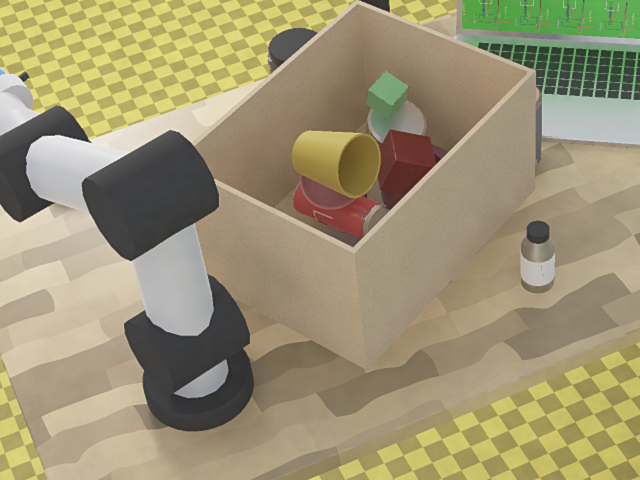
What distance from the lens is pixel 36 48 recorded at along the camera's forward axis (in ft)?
12.834

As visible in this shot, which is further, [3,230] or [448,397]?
[3,230]

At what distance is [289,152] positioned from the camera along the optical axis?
2.210 m

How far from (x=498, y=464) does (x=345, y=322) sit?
3.346 feet

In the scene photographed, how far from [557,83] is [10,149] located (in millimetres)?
869

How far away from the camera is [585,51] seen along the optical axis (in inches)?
94.45

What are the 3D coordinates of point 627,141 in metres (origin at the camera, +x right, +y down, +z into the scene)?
(0.447, -0.143, 2.250)

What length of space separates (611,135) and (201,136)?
0.626 meters

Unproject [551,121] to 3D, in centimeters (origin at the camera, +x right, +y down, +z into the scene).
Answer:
(34.3, -17.6, 229.6)

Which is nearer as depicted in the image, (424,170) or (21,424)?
(424,170)

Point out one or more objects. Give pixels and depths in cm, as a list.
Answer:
- block [387,95]: 216.8 cm
- laptop [569,61]: 238.6 cm

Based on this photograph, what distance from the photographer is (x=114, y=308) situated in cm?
213.0

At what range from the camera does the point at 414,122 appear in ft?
7.228

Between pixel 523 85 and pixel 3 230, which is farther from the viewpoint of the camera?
pixel 3 230

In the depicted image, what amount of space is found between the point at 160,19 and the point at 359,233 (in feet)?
6.605

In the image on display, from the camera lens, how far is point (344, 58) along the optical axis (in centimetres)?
222.7

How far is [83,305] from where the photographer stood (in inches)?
84.25

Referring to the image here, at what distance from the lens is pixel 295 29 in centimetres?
229.2
